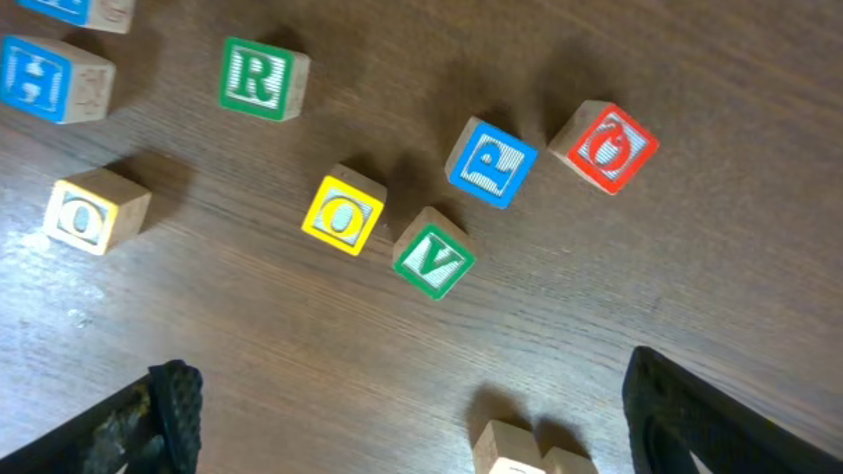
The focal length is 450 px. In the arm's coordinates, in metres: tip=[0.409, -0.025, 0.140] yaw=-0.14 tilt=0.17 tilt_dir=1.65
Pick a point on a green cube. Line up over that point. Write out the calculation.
Green cube: at (435, 258)
Spot straight below the gripper: (406, 206)
Offset right in the image ≈ 0.015 m
Offset up in the image ≈ -0.017 m
Image right, in the arm's axes = (cos(yaw), sin(yaw)) = (cos(-0.14), sin(-0.14)) = (0.990, -0.140)
Image up, in the arm's axes = (-sin(yaw), cos(yaw)) = (0.140, 0.990)
Move = offset right × image right + offset up × image up = 0.015 × (0.990, -0.140) + (-0.017) × (0.140, 0.990) = (0.012, -0.019) m
New position = tip + move = (0.409, -0.025) + (0.012, -0.019) = (0.421, -0.044) m
Length of the move = √(0.012² + (-0.019)²) = 0.022 m
Lined up before moving (within 0.02 m)? 0.022 ≥ 0.02, so no
